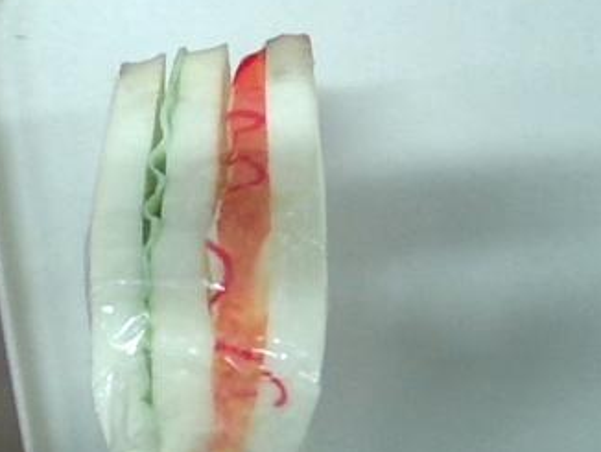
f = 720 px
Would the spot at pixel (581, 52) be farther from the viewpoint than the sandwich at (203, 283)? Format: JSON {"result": true}
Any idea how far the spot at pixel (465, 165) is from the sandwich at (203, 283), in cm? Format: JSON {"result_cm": 14.1}
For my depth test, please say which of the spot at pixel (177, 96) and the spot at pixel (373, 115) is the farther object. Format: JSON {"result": "spot at pixel (373, 115)"}
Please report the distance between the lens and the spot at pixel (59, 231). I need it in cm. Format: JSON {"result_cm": 25.6}
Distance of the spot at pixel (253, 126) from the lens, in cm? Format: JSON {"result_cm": 16.0}
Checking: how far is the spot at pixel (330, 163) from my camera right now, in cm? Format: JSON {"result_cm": 25.4}
